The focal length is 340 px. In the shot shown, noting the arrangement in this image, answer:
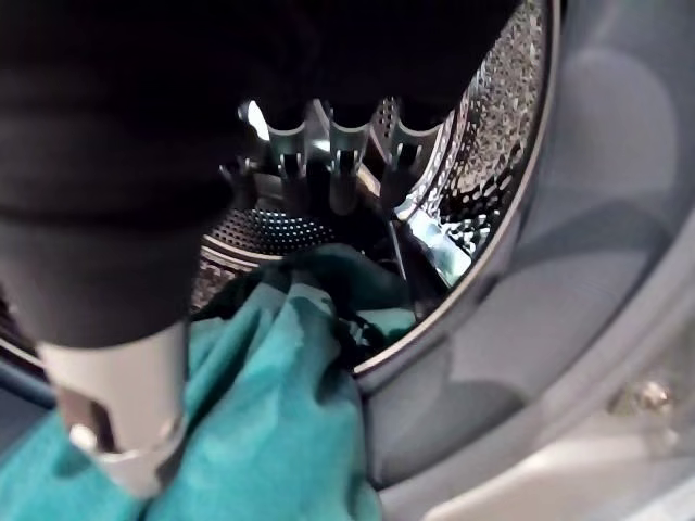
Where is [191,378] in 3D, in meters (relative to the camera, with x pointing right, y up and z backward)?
(-0.056, -0.037, -0.128)

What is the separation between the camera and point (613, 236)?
0.352 ft

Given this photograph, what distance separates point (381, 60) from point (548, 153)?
0.314ft

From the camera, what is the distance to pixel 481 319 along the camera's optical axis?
0.138 metres

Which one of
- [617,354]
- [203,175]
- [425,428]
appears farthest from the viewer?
[425,428]

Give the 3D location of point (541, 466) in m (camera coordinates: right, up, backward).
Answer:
(0.062, -0.058, -0.106)

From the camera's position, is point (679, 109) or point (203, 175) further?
point (679, 109)

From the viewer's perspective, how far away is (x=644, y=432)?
0.328ft

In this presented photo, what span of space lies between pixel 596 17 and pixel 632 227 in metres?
0.075

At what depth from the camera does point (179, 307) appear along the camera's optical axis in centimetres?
6.9

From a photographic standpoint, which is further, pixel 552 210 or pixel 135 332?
pixel 552 210

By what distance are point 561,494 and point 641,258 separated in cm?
7.4

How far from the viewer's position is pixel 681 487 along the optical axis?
0.097 metres

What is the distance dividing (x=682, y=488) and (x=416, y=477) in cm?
7.6

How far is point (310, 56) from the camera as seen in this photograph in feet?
0.204

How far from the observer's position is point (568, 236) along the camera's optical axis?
0.120 m

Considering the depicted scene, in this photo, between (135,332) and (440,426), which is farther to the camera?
(440,426)

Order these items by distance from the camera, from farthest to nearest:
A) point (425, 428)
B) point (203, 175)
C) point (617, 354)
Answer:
point (425, 428)
point (617, 354)
point (203, 175)

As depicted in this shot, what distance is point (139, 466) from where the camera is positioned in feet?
0.274

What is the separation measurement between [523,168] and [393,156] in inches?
2.09

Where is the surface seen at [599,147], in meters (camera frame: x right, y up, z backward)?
(0.088, 0.045, -0.115)

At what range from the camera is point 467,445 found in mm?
113

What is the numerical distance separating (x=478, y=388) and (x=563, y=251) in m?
0.057
